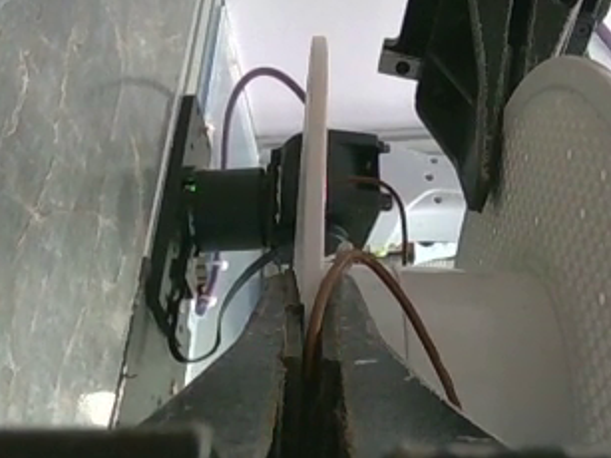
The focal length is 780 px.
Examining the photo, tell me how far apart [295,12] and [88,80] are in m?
0.425

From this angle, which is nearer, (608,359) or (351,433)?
(351,433)

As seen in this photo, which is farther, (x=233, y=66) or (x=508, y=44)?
(x=233, y=66)

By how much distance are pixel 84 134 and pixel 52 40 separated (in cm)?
5.7

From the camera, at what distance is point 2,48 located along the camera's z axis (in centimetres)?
33.1

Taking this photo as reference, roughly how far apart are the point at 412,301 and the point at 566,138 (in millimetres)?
55

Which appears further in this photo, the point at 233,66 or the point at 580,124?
the point at 233,66

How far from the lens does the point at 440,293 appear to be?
201 millimetres

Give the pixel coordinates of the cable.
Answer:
(408, 307)

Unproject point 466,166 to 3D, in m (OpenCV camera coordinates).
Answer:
(0.054, -0.021, 0.261)

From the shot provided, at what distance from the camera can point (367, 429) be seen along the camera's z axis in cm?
7.8

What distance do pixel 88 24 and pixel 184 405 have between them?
38.4 cm

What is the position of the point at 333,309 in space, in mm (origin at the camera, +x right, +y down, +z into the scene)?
(4, 12, 123)

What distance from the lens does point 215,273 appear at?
657mm

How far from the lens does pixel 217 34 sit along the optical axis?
2.495ft

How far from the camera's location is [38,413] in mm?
355

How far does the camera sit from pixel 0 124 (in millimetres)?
329

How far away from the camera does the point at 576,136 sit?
18.0cm
